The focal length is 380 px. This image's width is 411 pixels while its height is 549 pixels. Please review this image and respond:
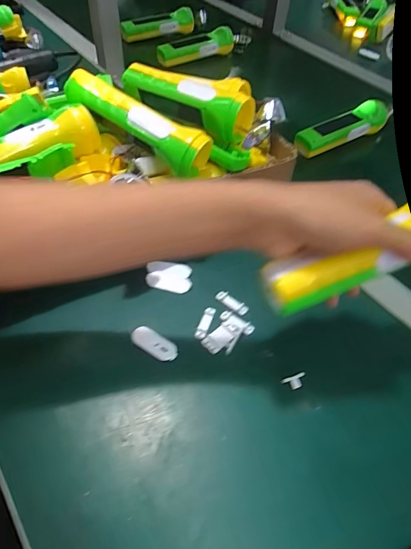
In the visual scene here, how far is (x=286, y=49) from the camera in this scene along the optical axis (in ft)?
3.249

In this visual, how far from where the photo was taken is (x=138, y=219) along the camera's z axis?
267 mm

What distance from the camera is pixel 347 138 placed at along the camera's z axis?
63.9cm

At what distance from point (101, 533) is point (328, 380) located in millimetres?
232

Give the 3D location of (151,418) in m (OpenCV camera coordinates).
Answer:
(-0.048, 0.129, 0.343)

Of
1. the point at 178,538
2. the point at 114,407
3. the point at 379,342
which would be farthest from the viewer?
the point at 379,342

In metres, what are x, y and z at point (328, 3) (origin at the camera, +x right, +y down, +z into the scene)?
(0.367, -0.811, 1.149)

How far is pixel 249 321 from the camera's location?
0.410 metres

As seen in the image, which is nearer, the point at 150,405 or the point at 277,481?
the point at 277,481

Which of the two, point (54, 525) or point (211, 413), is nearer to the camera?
point (54, 525)

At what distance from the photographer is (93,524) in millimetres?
294

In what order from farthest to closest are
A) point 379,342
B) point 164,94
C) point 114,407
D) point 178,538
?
1. point 164,94
2. point 379,342
3. point 114,407
4. point 178,538

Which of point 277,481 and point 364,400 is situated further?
point 364,400

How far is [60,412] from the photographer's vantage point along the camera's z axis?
1.126 feet

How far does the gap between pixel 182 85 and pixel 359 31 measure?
80.2 centimetres

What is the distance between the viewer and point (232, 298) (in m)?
0.424

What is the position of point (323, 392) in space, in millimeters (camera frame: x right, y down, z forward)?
(111, 112, 363)

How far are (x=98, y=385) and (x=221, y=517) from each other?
15.5cm

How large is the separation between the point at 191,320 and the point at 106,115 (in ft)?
0.766

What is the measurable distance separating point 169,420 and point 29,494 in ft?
0.398

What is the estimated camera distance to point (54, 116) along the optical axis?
393 millimetres

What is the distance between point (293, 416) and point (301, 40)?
0.959m

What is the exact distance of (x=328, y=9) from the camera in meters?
1.155
